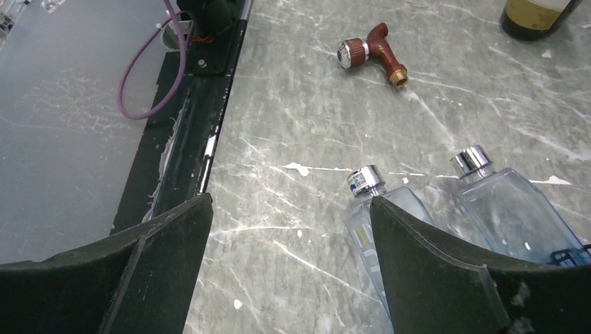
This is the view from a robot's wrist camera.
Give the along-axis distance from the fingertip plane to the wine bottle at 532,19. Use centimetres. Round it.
Approximately 30 cm
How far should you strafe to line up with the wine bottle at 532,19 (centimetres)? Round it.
29 cm right
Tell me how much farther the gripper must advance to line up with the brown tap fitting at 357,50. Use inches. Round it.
Approximately 12 in
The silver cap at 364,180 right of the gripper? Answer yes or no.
Yes
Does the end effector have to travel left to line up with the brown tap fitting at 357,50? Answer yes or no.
No
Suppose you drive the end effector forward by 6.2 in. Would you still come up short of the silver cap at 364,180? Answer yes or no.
No
